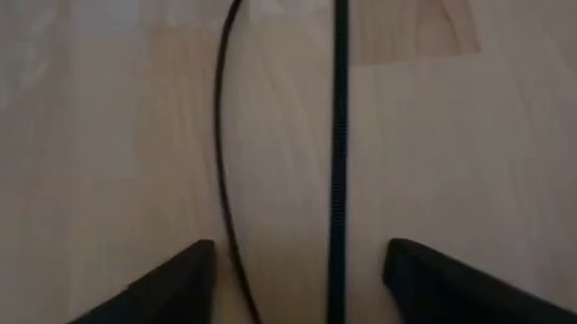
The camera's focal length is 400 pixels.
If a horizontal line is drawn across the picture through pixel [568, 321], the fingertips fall above it.
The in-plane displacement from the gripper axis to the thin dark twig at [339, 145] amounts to 0.8 cm to the right and 2.9 cm up.
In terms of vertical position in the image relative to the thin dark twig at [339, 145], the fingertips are further down.
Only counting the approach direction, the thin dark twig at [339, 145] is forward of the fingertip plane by 0.7 cm.
